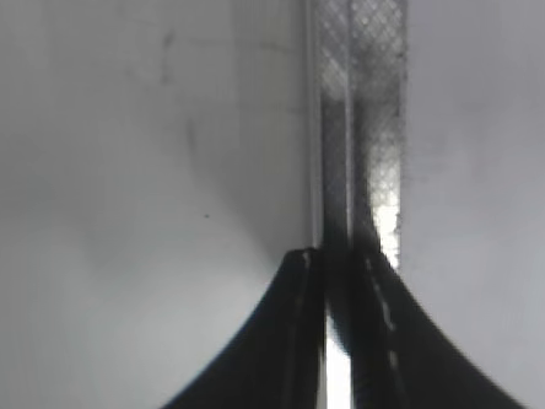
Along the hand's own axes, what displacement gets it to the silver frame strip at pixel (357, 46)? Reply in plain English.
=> The gripper should go 0.2 inches right, 1.9 inches up and 0.2 inches forward.
